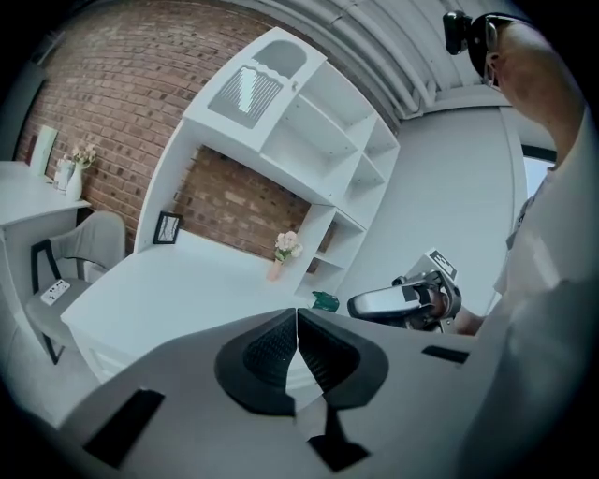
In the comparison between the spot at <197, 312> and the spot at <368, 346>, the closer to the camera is the spot at <368, 346>.
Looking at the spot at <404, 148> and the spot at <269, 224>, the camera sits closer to the spot at <269, 224>.
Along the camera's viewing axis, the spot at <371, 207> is 31.0 inches out.
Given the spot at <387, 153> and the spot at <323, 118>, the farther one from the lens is the spot at <387, 153>.
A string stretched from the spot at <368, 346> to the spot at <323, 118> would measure 29.0 inches.
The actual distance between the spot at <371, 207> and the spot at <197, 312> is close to 37.6 inches.
